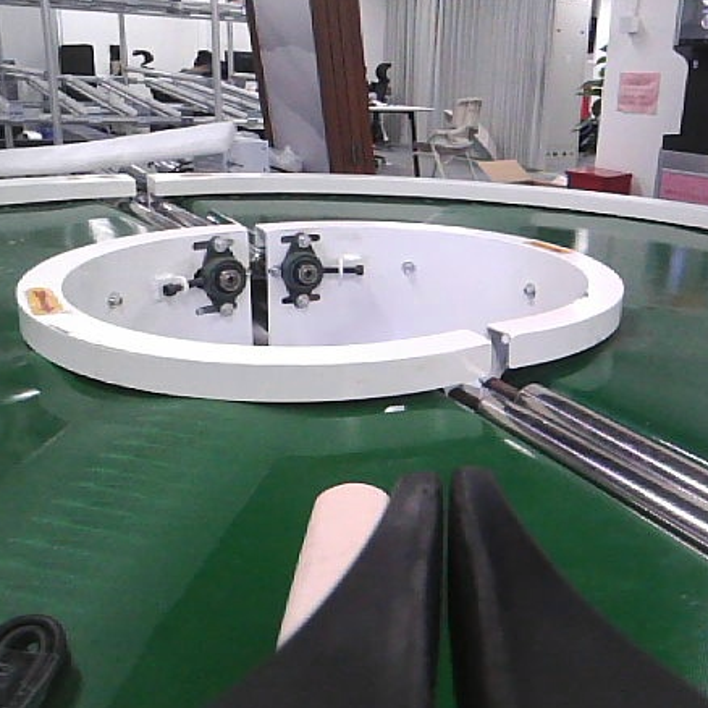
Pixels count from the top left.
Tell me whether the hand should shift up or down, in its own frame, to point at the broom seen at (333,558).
Down.
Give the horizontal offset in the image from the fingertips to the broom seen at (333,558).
Left by 44 millimeters.
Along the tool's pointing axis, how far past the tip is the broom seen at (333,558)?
182 millimeters.
